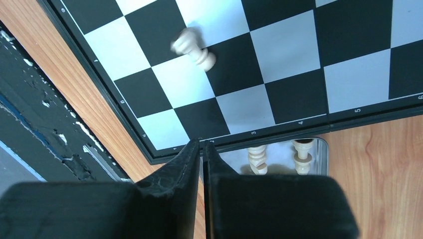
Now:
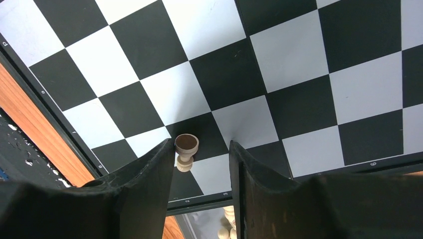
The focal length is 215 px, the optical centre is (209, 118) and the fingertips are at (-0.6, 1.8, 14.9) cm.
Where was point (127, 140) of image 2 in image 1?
[153, 70]
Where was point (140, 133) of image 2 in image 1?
[166, 61]
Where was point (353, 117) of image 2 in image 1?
[411, 38]
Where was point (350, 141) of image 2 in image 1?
[402, 70]
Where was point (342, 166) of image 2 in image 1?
[386, 99]
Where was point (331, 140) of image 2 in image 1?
[380, 68]
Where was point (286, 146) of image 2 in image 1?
[327, 75]
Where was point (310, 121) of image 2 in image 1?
[359, 43]
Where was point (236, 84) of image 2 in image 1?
out of view
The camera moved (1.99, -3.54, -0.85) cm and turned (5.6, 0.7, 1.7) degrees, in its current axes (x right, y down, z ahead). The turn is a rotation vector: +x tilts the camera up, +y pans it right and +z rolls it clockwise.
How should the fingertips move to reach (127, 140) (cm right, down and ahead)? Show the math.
Same point in image 1: (153, 70)
Lens distortion: small
Corrected for the turn = (153, 70) rotated by (-5.6, -0.7, -1.7) degrees = (150, 93)
Shift in y = 93 − 140 = -47 px
Pixels from centre = 93 − 118 = -25 px
Depth = (focal length × move down − pixels from centre × move ahead) / shift = (215 × (-3.54) − (-25) × (-0.85)) / (-47) = (-761.1 − 21.25) / (-47) = -782.35 / (-47) = 16.6 cm
Right of the camera = (x − centre x) × depth / focal length = (127 − 209) × 16.6 / 215 = -6.3 cm
Down from the camera = (y − centre y) × depth / focal length = (140 − 118) × 16.6 / 215 = 1.7 cm
Offset = (right, down, depth) − fingertips = (-6.3, 1.7, 16.6) − (-0.6, 1.8, 14.9) = (-5.7, -0.1, 1.7) cm
Would the fingertips close on that exact spot? no
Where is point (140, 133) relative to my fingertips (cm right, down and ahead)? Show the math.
Same point in image 1: (166, 61)
Lens distortion: small
Corrected for the turn = (166, 61) rotated by (-5.6, -0.7, -1.7) degrees = (163, 84)
Shift in y = 84 − 133 = -49 px
Pixels from centre = 84 − 118 = -34 px
Depth = (focal length × move down − pixels from centre × move ahead) / shift = (215 × (-3.54) − (-34) × (-0.85)) / (-49) = (-761.1 − 28.9) / (-49) = -790 / (-49) = 16.1 cm
Right of the camera = (x − centre x) × depth / focal length = (140 − 209) × 16.1 / 215 = -5.2 cm
Down from the camera = (y − centre y) × depth / focal length = (133 − 118) × 16.1 / 215 = 1.1 cm
Offset = (right, down, depth) − fingertips = (-5.2, 1.1, 16.1) − (-0.6, 1.8, 14.9) = (-4.6, -0.7, 1.2) cm
Would the fingertips close on that exact spot? maybe
